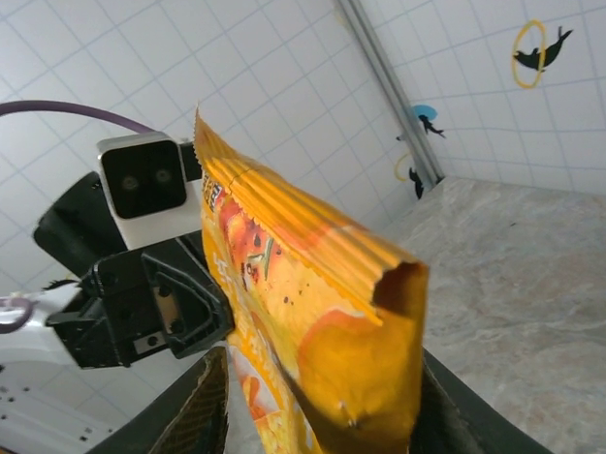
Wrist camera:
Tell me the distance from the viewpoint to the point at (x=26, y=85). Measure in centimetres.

roughly 61.8 centimetres

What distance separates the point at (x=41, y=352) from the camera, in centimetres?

roughly 33.0 centimetres

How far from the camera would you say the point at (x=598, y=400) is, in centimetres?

roughly 37.9 centimetres

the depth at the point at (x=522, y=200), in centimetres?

roughly 68.1 centimetres

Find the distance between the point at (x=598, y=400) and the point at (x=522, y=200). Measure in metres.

roughly 0.389 metres

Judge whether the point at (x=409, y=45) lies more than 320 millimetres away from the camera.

yes

